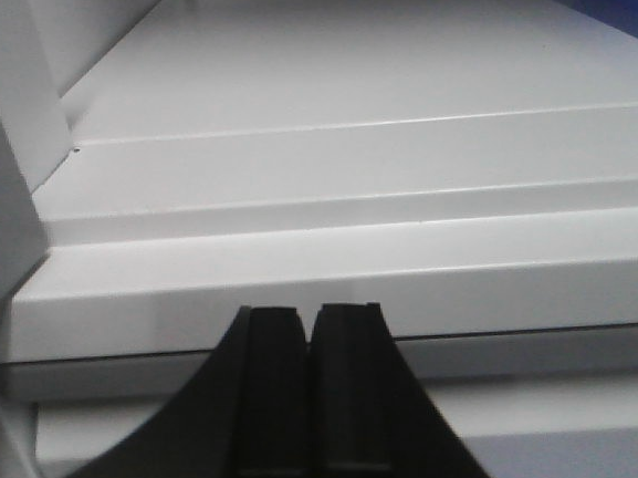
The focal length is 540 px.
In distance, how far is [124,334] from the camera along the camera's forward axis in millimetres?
161

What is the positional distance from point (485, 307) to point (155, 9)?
15.23 inches

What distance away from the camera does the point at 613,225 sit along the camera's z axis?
165 mm

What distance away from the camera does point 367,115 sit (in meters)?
0.23

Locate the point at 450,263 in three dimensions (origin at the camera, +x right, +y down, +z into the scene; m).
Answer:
(0.037, 0.007, 0.155)

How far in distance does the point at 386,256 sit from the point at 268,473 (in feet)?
0.31

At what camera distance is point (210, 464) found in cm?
6.5

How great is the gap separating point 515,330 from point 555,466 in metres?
0.06

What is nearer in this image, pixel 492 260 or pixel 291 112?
pixel 492 260

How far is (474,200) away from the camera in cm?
17.1

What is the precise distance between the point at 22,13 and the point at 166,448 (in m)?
0.17

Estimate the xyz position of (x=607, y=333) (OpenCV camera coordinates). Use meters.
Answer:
(0.086, 0.028, 0.168)

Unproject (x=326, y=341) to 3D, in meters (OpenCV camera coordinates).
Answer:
(0.001, 0.018, 0.098)

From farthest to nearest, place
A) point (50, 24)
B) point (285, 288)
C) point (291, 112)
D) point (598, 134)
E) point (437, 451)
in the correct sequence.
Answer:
point (50, 24), point (291, 112), point (598, 134), point (285, 288), point (437, 451)

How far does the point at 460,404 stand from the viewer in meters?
0.19

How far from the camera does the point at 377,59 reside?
0.29 metres

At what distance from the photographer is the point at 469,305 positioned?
0.16 meters

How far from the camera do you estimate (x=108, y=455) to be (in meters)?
0.07

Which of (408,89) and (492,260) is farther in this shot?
(408,89)

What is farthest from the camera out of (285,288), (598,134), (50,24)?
(50,24)

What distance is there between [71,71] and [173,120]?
88mm

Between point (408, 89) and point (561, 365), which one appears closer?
point (561, 365)
